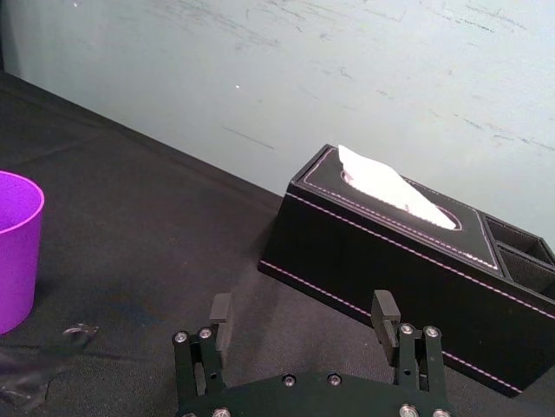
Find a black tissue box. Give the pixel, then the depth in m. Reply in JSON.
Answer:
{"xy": [408, 252], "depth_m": 0.254}

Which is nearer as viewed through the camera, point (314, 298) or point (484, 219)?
point (314, 298)

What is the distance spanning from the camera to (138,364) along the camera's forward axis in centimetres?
20.9

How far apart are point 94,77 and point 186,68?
25.1 centimetres

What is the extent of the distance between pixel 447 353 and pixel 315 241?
0.14 metres

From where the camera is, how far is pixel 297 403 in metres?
0.11

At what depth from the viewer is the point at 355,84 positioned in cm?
59.0

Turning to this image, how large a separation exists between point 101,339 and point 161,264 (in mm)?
79

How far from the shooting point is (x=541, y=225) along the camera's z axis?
587 millimetres

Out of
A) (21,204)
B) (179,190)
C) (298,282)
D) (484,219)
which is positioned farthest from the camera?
(179,190)

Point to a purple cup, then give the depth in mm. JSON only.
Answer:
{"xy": [13, 248], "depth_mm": 170}

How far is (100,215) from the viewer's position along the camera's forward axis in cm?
30.8

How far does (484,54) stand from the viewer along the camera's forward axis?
51.0 centimetres

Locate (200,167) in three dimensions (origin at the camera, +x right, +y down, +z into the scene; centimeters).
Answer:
(-10.3, -6.0, 44.0)

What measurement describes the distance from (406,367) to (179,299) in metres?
0.17

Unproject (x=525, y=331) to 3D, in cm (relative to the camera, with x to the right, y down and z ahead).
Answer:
(17.8, 8.5, 24.6)

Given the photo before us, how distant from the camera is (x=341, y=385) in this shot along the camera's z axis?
120 millimetres

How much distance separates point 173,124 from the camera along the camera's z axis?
2.469ft
